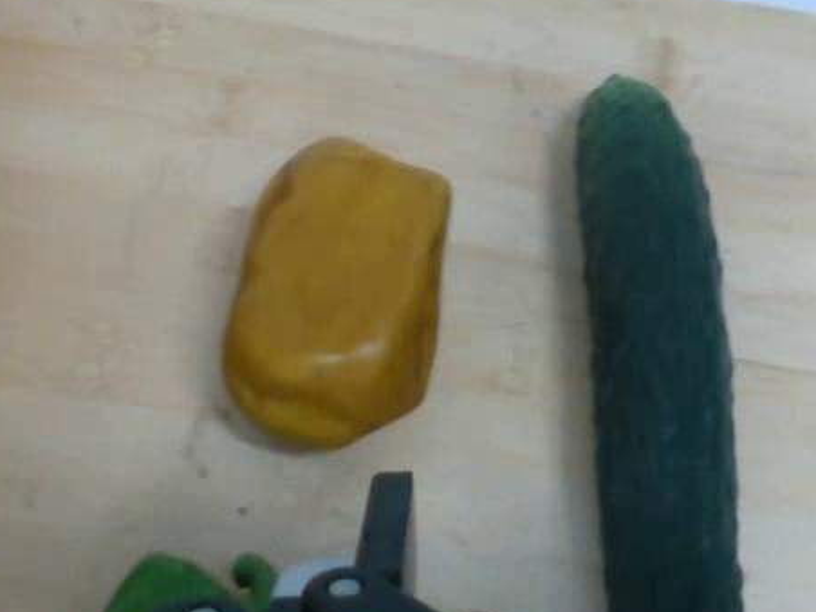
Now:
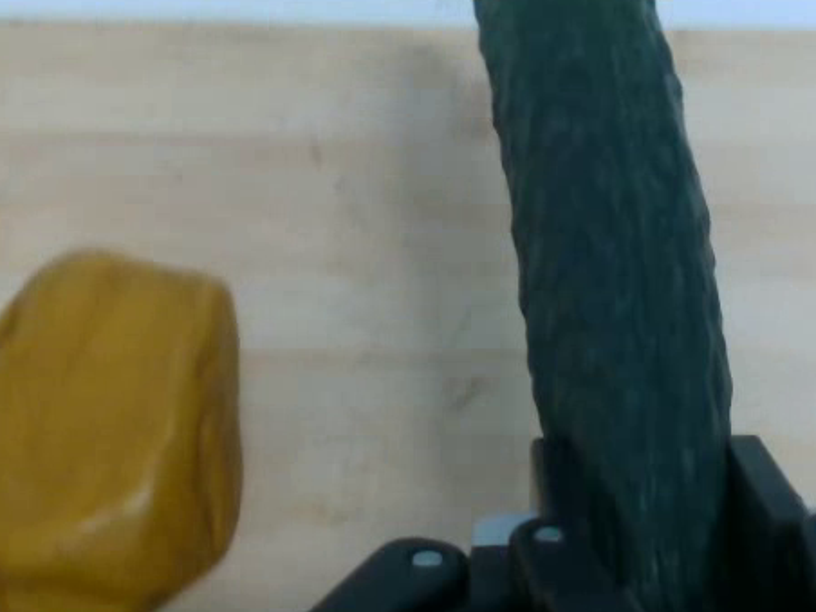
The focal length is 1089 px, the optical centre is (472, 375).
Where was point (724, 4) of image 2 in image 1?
out of view
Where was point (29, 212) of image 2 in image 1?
[273, 94]
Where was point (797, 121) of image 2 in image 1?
out of view
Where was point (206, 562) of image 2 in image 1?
[409, 406]
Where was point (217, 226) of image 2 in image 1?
[428, 132]
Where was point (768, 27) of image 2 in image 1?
out of view
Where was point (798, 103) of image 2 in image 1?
out of view
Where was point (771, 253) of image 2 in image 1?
out of view
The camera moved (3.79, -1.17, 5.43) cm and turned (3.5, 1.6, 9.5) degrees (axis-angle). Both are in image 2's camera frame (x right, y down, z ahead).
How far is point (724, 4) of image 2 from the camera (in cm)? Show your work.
Same point in image 1: out of view, so can't triangulate
Estimated depth ≈ 36.9 cm
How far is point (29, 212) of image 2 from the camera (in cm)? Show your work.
Same point in image 1: (273, 94)
Lens distortion: small
Without the rotation = (273, 94) rotated by (-3.5, -1.6, -9.5) degrees = (206, 201)
Shift in x = 206 - 29 = 177 px
Pixels from centre = 206 - 472 = -266 px
Depth = (focal length * move right - pixels from centre * move ahead) / shift = (1089 * 3.79 - (-266) * 5.43) / 177 = (4127.31 - (-1444.38)) / 177 = 5571.69 / 177 = 31.5 cm
